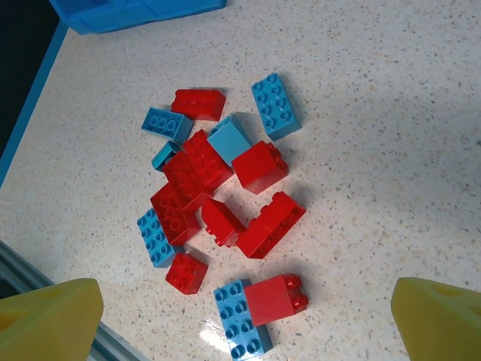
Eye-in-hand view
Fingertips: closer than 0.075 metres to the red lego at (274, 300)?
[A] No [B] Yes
A
